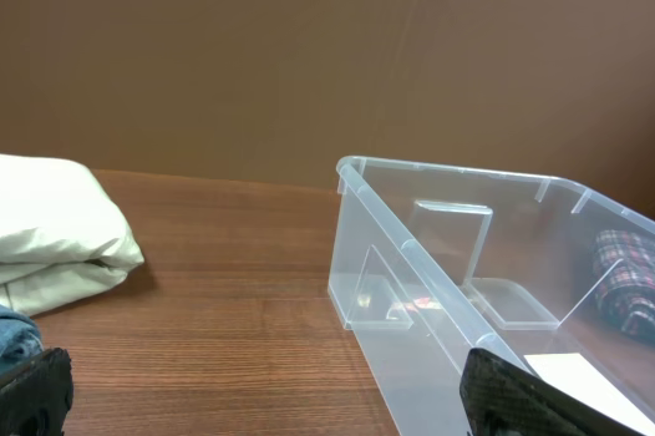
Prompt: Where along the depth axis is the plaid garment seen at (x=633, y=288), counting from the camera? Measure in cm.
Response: Roughly 34.4 cm

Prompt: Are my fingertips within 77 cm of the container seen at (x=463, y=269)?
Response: Yes

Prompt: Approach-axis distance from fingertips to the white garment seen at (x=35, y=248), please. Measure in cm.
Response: Roughly 20.0 cm

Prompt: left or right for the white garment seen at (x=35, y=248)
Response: Left

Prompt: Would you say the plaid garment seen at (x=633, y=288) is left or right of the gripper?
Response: Right

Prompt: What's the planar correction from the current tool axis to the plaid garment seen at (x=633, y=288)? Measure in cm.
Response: 31.2 cm to the right / 12.8 cm down

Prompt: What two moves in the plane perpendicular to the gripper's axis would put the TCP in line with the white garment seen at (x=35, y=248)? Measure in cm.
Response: 18.2 cm to the left / 8.1 cm down

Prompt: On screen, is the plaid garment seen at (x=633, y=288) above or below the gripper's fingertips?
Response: Above

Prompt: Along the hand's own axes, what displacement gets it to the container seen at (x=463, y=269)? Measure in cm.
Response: 21.5 cm to the right / 17.0 cm down / 31.1 cm forward

